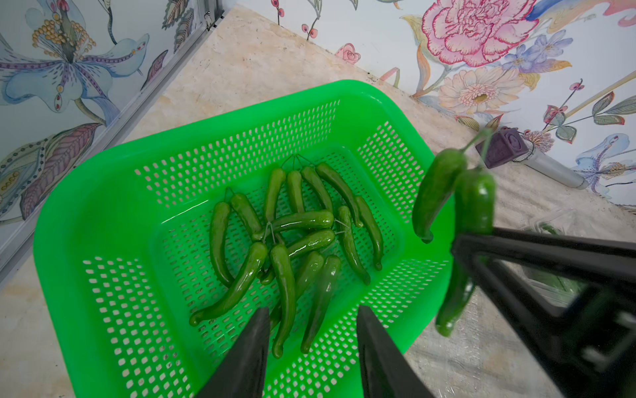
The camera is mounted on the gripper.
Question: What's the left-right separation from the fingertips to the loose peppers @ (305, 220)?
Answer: The side-to-side move that centers the gripper on the loose peppers @ (305, 220) is 1.2 cm left.

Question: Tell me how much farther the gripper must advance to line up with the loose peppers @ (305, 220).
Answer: In the pointing direction, the distance still to close between the jaws and the loose peppers @ (305, 220) is 16.9 cm.

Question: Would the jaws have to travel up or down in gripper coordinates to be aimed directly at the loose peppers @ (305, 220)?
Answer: In the end effector's frame, pointing straight at the loose peppers @ (305, 220) requires the gripper to move down.

